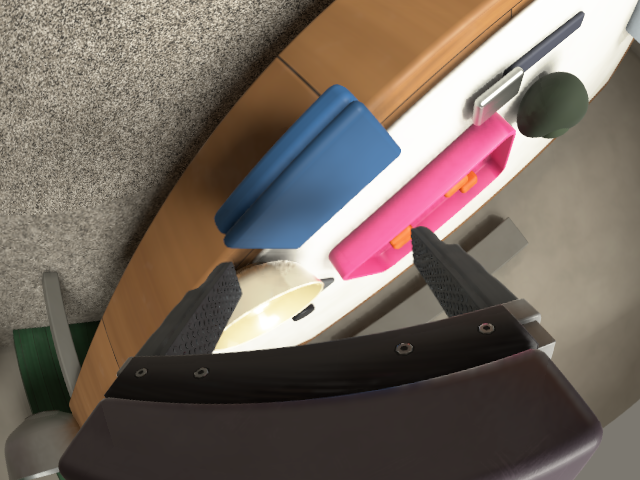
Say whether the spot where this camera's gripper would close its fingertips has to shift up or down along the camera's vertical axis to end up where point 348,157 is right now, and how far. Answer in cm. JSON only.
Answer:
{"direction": "up", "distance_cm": 7.2}

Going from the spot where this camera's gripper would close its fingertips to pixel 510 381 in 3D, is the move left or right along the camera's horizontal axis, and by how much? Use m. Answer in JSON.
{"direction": "right", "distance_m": 0.034}

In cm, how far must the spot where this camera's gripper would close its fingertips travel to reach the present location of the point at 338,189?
7.8

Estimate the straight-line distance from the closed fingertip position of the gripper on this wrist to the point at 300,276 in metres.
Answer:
0.143

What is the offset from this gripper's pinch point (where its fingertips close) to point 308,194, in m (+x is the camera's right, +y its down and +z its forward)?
(-0.010, -0.047, 0.034)

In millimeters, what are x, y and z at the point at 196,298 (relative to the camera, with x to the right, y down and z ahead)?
(-61, 29, 139)

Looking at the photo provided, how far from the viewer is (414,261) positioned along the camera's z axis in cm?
17.7

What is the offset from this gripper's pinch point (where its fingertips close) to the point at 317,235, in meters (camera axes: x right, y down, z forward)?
(-0.005, -0.020, 0.212)

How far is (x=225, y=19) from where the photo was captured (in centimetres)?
69.0

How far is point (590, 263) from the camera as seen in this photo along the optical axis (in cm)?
134.9

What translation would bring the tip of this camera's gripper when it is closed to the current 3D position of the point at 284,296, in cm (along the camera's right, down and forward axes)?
(-5.2, 6.6, 24.3)

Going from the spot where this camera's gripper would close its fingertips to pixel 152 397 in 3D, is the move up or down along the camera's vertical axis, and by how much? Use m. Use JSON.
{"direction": "down", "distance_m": 0.025}

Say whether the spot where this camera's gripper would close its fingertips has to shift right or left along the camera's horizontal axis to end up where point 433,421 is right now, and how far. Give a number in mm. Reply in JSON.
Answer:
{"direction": "right", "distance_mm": 18}

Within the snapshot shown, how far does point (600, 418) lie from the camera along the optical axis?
117.7 centimetres

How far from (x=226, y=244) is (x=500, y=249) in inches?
67.35

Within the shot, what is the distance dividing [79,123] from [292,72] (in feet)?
2.601

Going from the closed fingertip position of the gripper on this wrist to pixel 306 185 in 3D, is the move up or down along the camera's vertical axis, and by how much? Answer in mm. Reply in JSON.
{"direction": "up", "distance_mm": 52}

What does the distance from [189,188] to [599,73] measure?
1.324 m

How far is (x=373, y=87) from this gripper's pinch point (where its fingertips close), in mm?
170

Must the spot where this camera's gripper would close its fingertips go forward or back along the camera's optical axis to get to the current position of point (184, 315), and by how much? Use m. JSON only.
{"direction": "back", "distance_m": 0.061}
